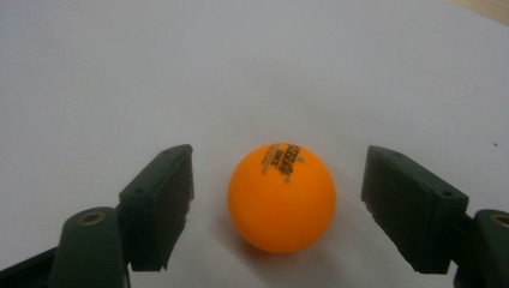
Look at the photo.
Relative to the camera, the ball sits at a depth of 3.3 inches.
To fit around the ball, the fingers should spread 1.5 inches.
